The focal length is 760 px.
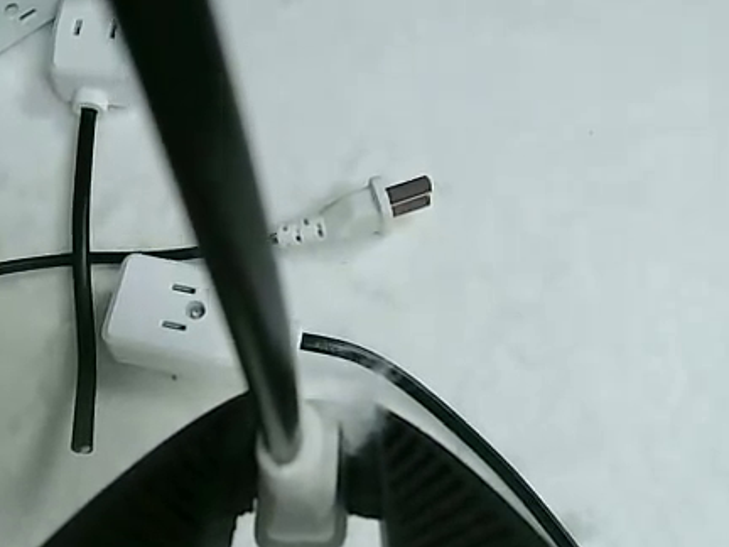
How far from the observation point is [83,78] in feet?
0.835

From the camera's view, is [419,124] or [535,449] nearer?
[535,449]

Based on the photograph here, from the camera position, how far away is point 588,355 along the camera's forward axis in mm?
244

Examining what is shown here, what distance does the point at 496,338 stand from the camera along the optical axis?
243mm

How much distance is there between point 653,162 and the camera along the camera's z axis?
0.280 metres

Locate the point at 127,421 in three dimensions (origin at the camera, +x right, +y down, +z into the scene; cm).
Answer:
(-6.9, 4.3, 21.9)

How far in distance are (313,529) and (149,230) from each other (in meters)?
0.153

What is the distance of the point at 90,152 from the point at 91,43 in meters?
0.036

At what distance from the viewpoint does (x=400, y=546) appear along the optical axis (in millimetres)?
96

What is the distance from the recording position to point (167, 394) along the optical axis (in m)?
0.223

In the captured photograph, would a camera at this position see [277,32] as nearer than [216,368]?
No

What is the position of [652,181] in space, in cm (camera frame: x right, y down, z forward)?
(10.2, -3.2, 27.6)

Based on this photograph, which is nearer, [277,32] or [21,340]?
[21,340]

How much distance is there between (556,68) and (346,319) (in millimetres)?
132

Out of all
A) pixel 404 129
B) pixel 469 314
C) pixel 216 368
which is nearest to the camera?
pixel 216 368

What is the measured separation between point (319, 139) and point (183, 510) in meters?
0.186

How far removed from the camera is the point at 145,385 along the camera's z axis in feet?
0.734

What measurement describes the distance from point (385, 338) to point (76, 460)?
9.8cm

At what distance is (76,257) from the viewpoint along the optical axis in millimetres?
234

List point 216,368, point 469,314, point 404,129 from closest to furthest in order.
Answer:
point 216,368, point 469,314, point 404,129

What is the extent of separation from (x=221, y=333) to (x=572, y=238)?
0.125 metres

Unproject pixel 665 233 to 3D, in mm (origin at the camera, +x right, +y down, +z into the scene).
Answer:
(104, -13, 268)

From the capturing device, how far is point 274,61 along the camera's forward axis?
0.282 m
